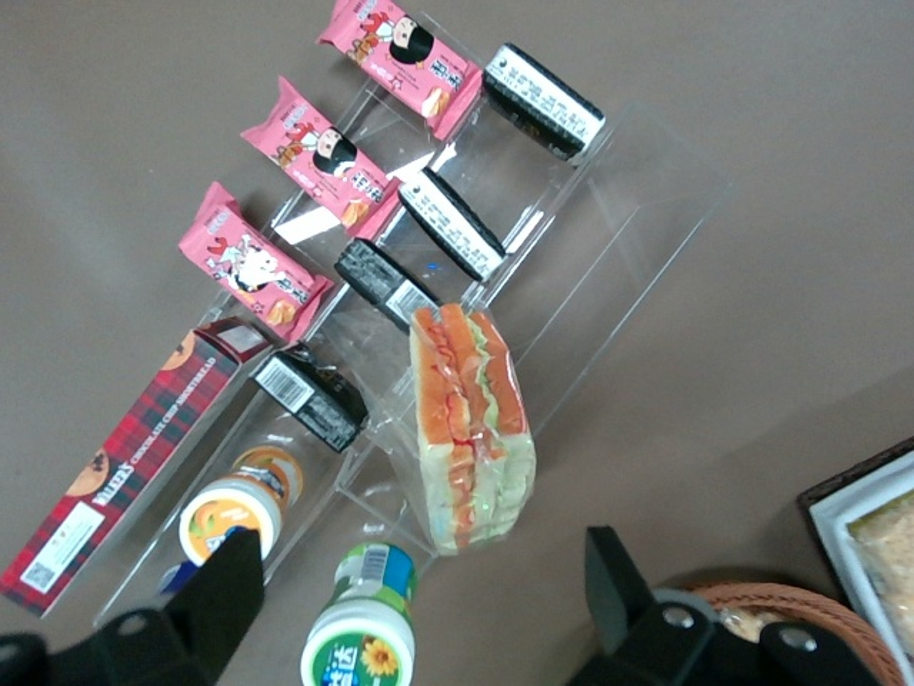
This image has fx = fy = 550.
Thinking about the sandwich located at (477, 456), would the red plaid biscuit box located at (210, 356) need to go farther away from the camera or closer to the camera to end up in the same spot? closer
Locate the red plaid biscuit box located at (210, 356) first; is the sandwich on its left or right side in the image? right
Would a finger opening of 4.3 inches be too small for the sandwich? no
